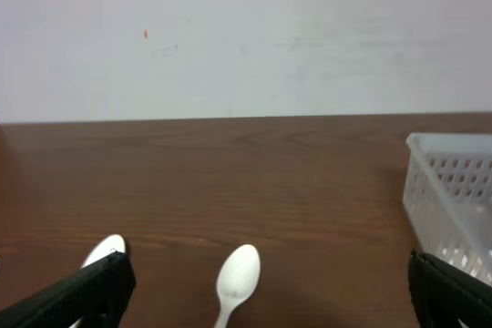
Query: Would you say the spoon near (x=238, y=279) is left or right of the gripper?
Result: Left
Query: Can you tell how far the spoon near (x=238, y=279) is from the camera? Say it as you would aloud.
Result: Twenty-eight centimetres
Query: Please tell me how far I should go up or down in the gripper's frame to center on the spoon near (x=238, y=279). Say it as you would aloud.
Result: Down: fifteen centimetres
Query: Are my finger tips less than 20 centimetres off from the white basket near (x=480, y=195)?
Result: No
